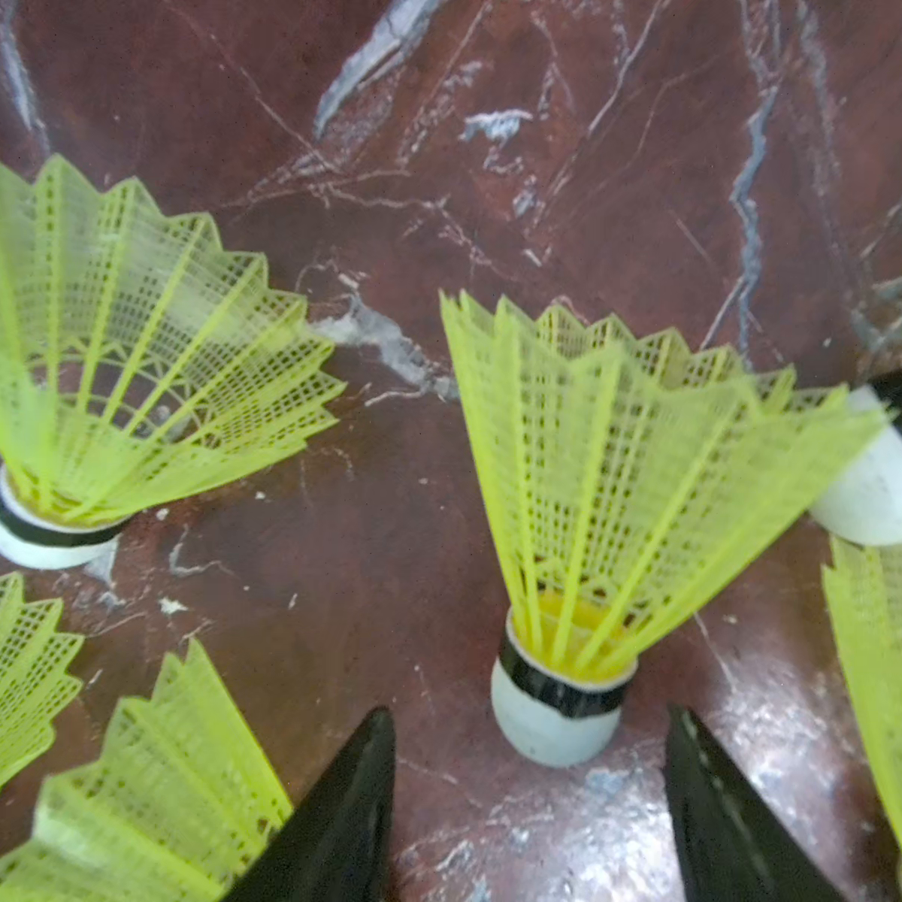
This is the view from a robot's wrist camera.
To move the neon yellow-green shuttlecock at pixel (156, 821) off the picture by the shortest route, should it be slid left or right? left
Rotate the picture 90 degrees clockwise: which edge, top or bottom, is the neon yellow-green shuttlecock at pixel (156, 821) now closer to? top
